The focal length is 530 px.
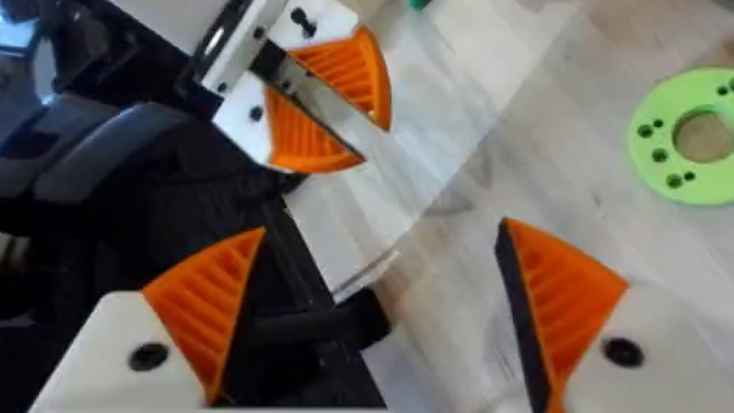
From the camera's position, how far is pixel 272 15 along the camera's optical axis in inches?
12.56

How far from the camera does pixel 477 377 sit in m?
0.412

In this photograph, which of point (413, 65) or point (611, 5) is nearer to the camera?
point (611, 5)

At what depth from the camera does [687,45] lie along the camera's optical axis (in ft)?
1.202

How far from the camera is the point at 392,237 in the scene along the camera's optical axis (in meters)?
0.467

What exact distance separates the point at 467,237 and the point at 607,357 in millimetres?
315

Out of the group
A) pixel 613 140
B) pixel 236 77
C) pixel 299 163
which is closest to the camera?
pixel 299 163

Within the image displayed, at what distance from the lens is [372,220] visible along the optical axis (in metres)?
0.480

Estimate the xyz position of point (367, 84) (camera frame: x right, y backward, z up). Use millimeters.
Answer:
(0, -295, 68)

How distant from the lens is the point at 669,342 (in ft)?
0.391

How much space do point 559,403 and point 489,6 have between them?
1.318ft

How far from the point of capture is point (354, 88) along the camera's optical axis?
0.298m

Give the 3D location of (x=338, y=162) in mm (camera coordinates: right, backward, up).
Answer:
(-16, -297, 25)

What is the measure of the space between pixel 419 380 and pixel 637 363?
33.9 cm

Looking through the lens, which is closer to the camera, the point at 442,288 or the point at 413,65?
the point at 442,288

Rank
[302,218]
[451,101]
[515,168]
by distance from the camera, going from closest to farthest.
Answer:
[515,168] → [451,101] → [302,218]

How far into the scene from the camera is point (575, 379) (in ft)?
0.363

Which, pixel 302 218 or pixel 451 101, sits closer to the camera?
pixel 451 101

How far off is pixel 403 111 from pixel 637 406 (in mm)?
393

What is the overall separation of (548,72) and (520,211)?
11.0 centimetres

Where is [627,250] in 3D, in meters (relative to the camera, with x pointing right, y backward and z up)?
(0.183, -0.369, -0.031)

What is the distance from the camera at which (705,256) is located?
13.58 inches
